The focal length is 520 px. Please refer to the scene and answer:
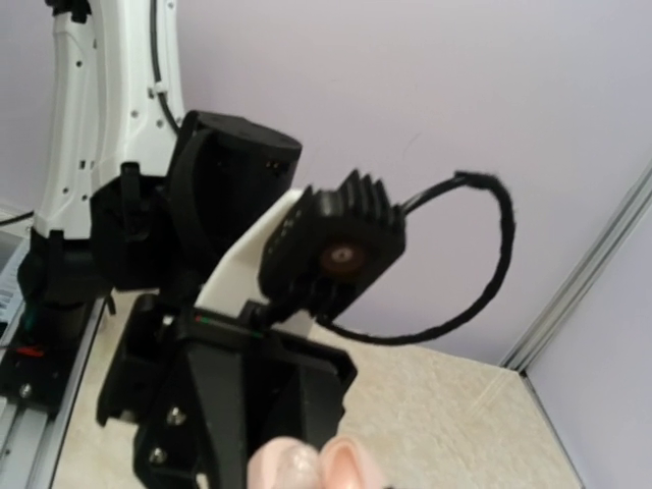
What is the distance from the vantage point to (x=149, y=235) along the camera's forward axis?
0.961 feet

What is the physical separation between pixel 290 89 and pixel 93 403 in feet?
1.419

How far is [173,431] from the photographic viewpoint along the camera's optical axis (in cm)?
17.5

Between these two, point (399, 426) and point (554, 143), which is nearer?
point (399, 426)

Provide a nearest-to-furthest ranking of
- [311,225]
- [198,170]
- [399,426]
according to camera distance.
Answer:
[311,225]
[198,170]
[399,426]

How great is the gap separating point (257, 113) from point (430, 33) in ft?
0.799

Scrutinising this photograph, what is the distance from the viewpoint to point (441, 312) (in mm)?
874

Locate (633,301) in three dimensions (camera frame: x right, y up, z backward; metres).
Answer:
(0.501, -0.090, -0.757)

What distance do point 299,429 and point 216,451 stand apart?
35 mm

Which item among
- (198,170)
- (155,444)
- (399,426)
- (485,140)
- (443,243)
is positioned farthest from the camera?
(443,243)

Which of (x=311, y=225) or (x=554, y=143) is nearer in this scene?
(x=311, y=225)

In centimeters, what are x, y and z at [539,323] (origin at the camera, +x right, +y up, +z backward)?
(40.3, -14.5, -91.0)

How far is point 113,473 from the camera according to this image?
0.430 m

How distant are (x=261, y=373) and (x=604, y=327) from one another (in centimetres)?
78.9

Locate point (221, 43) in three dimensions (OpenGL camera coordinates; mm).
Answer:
(-120, 244, -599)

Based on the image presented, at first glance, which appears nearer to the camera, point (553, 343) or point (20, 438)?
point (20, 438)

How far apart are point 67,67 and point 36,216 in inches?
5.30

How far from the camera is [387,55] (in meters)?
0.634

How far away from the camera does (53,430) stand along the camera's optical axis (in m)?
0.436

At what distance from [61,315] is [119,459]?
151 millimetres

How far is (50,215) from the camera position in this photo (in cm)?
41.5

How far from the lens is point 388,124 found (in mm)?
683

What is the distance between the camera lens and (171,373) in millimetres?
179
